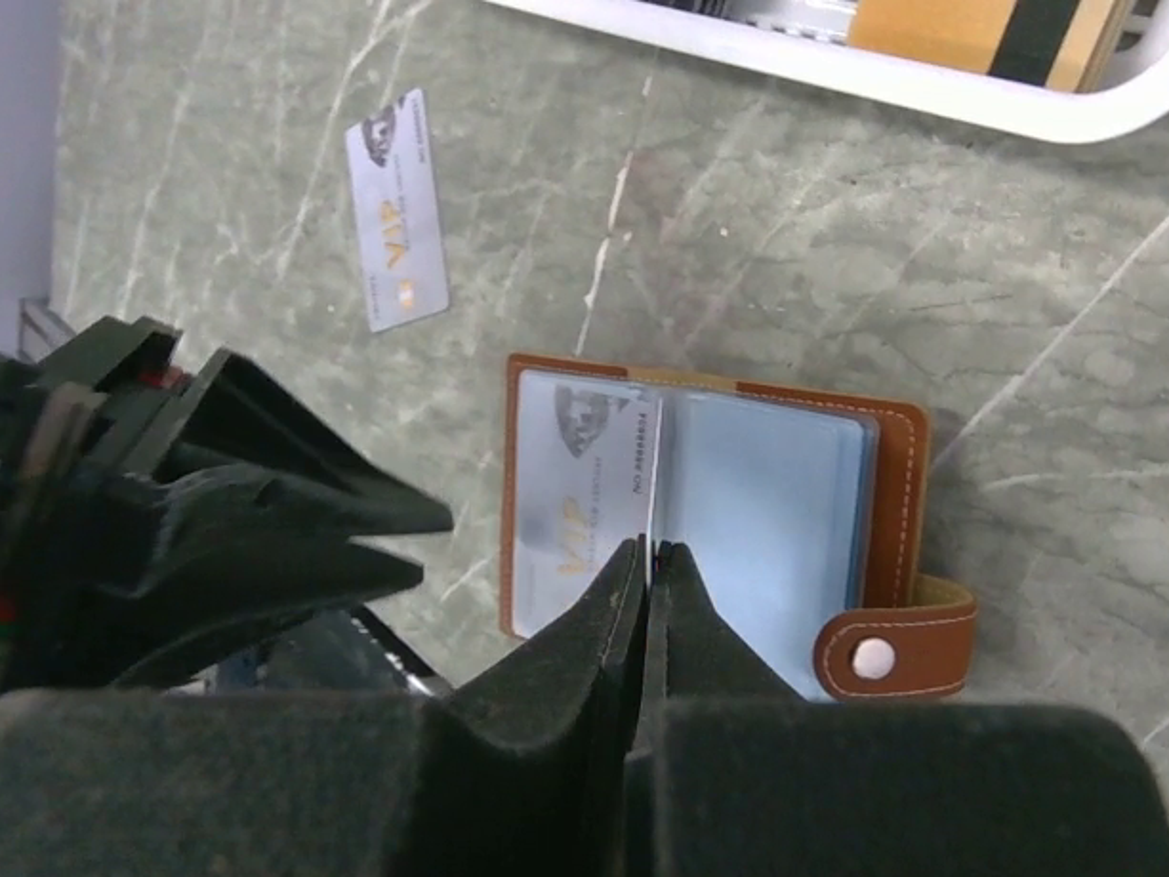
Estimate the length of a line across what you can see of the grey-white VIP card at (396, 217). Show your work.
Actual size ≈ 8.5 cm
Opposite edges: (383, 109), (410, 321)
Size in the image = sqrt((410 - 383)^2 + (321 - 109)^2) = 214 px
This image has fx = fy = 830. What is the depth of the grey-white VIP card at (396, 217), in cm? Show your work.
Distance from the camera = focal length * actual size / size in the image = 830 * 8.5 / 214 = 33.0 cm
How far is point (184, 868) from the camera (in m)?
0.029
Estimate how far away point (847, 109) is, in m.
0.212
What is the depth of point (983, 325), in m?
0.197
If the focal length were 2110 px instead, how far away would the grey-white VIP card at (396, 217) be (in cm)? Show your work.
Distance from the camera = focal length * actual size / size in the image = 2110 * 8.5 / 214 = 83.8 cm
